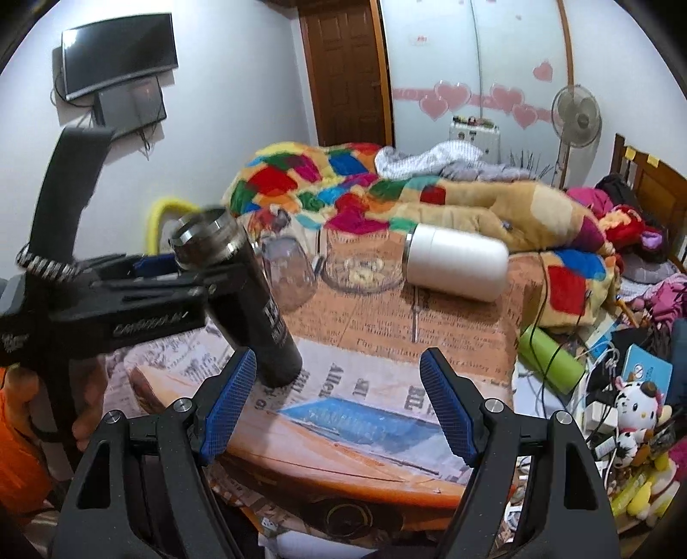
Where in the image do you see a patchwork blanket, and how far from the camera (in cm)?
[343, 181], 93.8 cm

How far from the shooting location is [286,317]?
37.0 cm

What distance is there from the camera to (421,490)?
182mm

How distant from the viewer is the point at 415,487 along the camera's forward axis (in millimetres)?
185

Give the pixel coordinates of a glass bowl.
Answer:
(363, 267)

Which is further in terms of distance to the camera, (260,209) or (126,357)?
(260,209)

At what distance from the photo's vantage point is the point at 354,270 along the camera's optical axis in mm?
419

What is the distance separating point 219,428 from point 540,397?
20.82 inches

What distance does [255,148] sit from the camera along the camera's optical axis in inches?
74.44

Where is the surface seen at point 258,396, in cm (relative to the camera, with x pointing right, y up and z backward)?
(-9.0, -13.2, -28.4)

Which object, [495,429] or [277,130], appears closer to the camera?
[495,429]

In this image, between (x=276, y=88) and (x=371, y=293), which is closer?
(x=371, y=293)

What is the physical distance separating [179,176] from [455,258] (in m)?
1.579

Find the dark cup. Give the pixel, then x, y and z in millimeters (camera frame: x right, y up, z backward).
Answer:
[244,293], at (-70, -7, -199)

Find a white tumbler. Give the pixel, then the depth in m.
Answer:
[454,262], 0.302 m

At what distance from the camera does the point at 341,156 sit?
1.016m

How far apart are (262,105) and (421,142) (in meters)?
1.364

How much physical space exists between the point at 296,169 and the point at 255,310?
0.808m

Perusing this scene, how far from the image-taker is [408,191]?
0.764m

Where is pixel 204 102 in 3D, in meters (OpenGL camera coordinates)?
(-0.849, 1.183, -1.279)

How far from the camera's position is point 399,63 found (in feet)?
4.764

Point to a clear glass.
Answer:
[287, 275]
